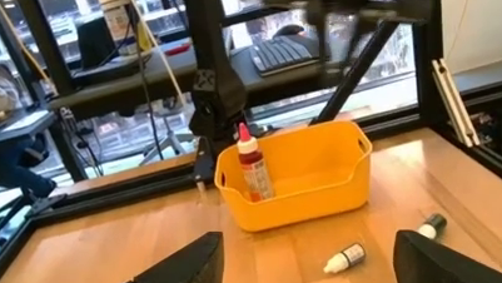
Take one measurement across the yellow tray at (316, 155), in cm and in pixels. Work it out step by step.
Physical size ~ 18.8 cm
Opposite edges: (220, 193), (370, 158)
Size in the image = sqrt((370 - 220)**2 + (193 - 158)**2) = 154 px
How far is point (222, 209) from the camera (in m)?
0.612
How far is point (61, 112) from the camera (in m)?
1.033
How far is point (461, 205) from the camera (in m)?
0.491
